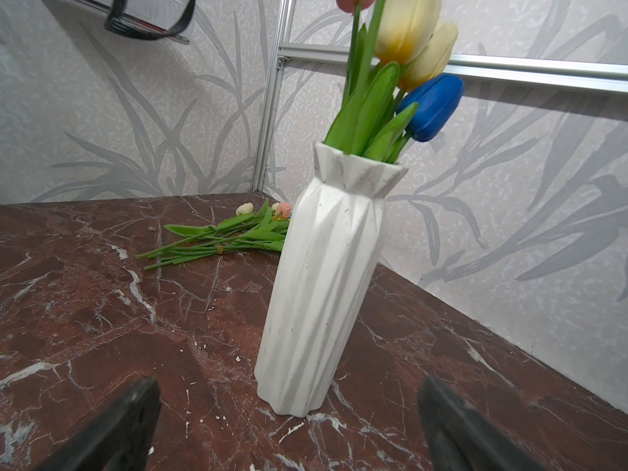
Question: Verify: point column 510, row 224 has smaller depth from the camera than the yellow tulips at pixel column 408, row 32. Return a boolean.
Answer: false

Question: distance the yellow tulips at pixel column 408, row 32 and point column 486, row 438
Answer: about 0.188 m

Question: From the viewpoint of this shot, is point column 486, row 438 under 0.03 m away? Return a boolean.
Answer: false

